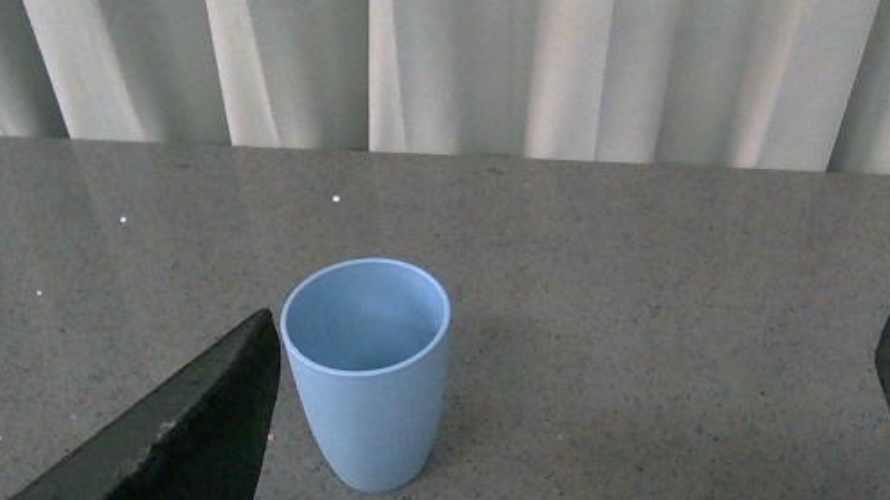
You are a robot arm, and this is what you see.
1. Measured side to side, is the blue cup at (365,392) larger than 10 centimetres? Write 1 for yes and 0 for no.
0
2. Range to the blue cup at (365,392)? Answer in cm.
31.4 centimetres
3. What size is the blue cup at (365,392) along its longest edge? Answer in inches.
4.6 inches
